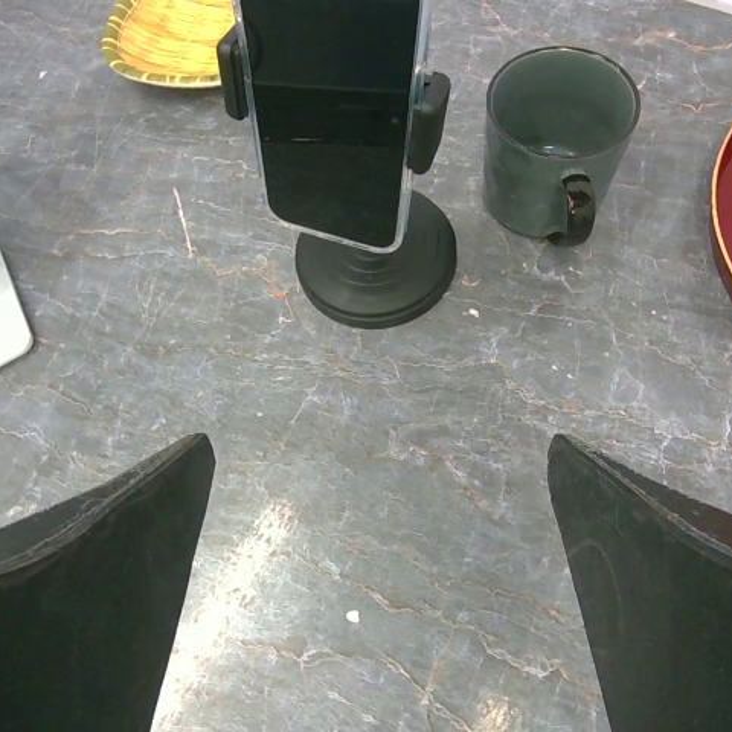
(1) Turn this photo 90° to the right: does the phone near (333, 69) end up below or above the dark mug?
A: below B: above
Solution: B
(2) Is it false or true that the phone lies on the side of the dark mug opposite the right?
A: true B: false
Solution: A
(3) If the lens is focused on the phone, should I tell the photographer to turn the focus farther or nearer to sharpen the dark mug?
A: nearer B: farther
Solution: B
